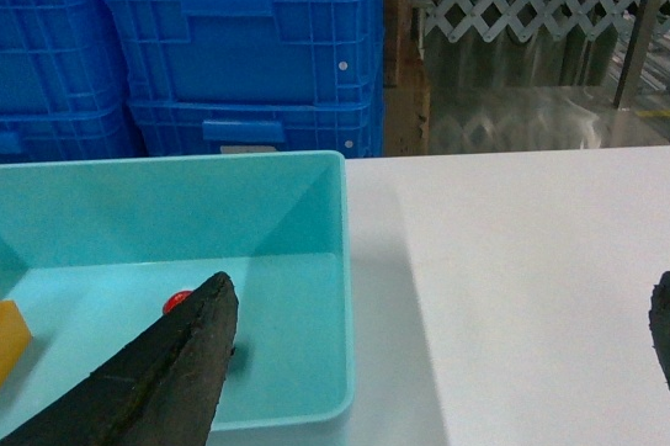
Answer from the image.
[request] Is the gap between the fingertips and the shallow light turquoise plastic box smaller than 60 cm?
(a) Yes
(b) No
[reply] a
